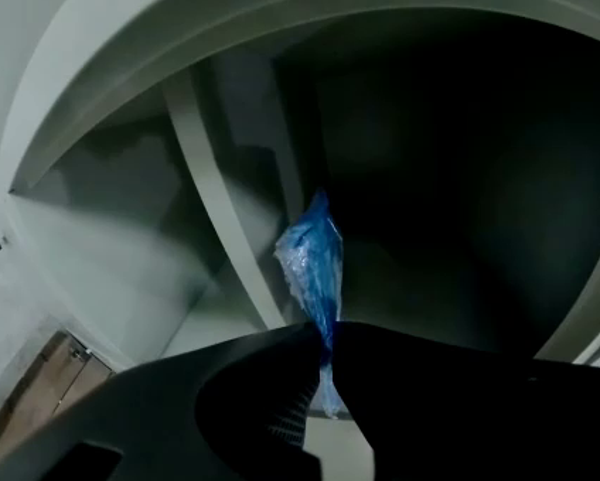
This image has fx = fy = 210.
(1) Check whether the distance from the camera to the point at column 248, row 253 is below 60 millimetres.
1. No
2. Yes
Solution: 1
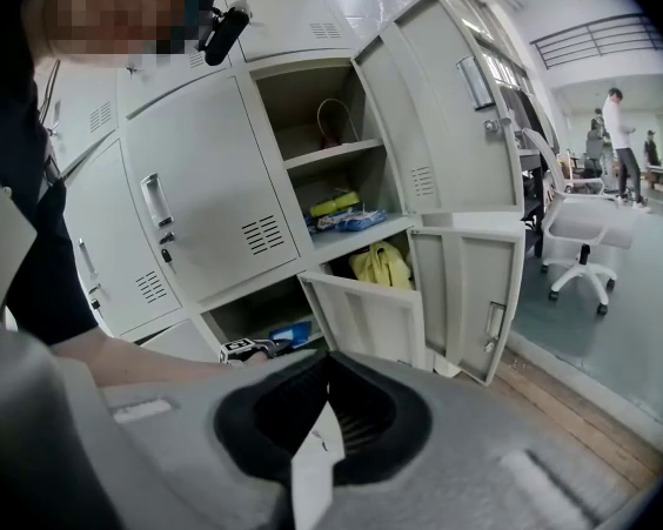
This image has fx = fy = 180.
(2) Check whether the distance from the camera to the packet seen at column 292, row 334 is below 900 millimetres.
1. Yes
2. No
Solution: 1
